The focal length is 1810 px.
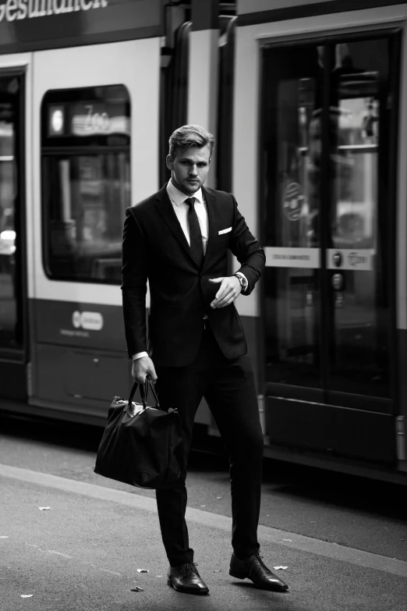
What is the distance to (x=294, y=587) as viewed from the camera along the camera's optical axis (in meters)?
7.60

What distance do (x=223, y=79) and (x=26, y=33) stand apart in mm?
2463

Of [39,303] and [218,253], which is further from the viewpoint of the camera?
[39,303]

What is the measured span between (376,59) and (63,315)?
146 inches

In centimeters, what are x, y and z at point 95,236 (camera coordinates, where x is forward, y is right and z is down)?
(1217, -73, -47)

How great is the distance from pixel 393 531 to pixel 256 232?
2.10m

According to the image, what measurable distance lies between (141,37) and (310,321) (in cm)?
240

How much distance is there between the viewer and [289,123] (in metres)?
10.2

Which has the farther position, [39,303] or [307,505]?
[39,303]

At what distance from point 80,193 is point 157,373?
16.1 ft

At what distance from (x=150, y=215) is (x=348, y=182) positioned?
2.60 meters

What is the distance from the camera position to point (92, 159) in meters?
12.2

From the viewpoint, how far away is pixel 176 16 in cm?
1126

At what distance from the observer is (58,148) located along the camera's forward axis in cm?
1247

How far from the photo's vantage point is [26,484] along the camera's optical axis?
10765 mm

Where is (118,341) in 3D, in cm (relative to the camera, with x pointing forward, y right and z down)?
(1180, -55, 23)

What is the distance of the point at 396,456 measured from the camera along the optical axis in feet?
30.9

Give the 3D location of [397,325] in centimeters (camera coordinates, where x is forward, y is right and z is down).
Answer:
(943, 101, 11)

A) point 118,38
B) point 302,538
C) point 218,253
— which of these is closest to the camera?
point 218,253

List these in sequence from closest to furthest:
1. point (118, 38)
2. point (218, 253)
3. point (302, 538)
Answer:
1. point (218, 253)
2. point (302, 538)
3. point (118, 38)

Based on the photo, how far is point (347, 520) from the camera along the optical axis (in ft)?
31.5

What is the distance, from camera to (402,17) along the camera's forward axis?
9187 millimetres

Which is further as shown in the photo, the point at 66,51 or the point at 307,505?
the point at 66,51
